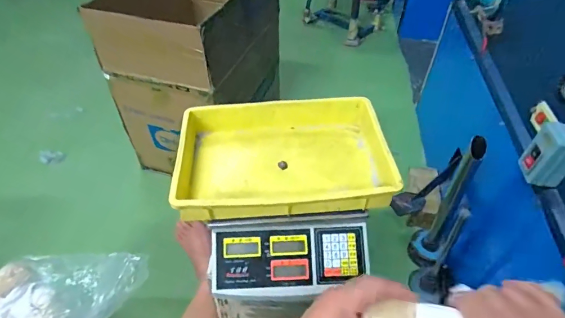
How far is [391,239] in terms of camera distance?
112.3cm

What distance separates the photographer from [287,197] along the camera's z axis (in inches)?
23.89

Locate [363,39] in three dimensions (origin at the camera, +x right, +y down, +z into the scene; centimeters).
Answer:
(45.5, -67.4, 205.8)

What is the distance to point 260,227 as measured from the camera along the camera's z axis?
610 millimetres

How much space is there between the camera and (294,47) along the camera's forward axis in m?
2.204

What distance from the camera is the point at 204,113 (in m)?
0.706

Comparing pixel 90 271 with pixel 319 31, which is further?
pixel 319 31

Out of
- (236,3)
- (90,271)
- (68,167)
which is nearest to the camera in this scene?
(90,271)

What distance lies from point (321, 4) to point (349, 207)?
79.79 inches

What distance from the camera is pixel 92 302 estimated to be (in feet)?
2.194

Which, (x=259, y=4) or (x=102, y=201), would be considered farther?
(x=102, y=201)

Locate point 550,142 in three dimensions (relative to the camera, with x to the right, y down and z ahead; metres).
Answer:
(0.444, -0.027, 0.604)

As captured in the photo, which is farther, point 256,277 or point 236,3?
point 236,3

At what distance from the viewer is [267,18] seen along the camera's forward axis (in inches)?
45.98

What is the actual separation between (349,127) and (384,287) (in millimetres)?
419

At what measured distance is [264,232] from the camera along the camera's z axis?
61.0cm

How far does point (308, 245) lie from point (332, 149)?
18.9 centimetres

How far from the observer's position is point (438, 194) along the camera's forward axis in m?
1.109

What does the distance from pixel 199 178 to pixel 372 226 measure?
0.675 m

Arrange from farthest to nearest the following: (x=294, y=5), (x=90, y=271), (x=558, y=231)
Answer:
(x=294, y=5) → (x=90, y=271) → (x=558, y=231)

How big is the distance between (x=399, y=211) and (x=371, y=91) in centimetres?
121.7

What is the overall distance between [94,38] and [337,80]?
1.482 m

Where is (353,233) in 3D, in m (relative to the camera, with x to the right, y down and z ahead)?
(0.120, 0.125, 0.613)
